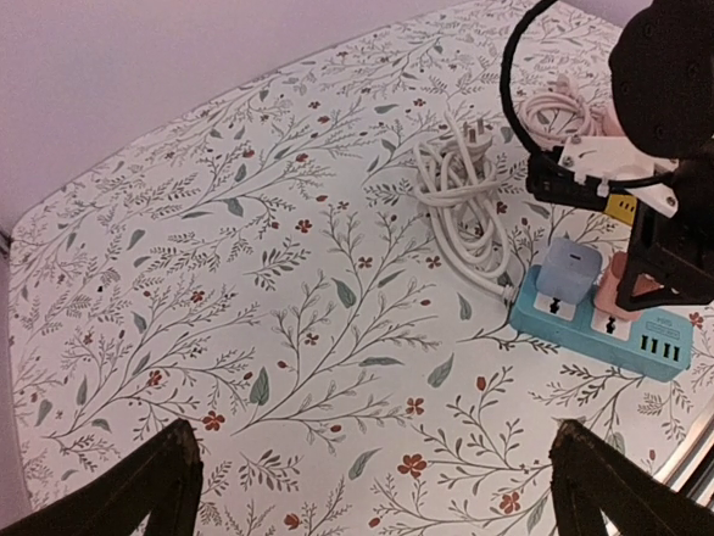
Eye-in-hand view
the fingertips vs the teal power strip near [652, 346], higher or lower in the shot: lower
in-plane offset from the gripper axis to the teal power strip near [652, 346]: 8.5 inches to the right, 4.1 inches down
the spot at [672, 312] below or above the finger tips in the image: above
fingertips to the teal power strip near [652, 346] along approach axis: 5.8 inches
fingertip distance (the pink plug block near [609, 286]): 9.7 inches
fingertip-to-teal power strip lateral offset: 8.5 inches to the right
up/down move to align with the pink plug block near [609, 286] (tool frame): 2.3 inches down
